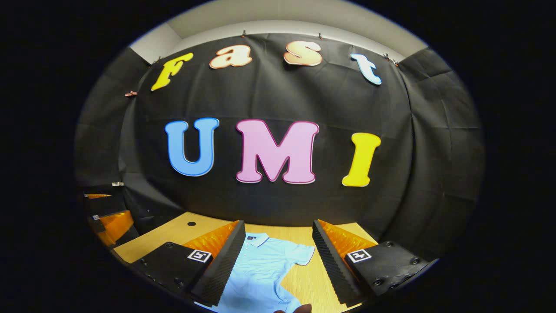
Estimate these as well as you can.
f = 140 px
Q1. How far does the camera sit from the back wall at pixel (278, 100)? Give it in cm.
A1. Around 56.0 cm.

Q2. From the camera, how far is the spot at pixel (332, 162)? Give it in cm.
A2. Depth: 62.0 cm.

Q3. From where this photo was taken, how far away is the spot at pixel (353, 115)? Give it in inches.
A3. It's about 22.7 in away.

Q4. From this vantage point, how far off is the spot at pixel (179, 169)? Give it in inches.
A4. Looks like 22.8 in.

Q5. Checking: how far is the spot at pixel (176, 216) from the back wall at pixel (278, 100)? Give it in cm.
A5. Around 100.0 cm.

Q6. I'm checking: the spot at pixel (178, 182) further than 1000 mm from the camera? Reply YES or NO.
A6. NO

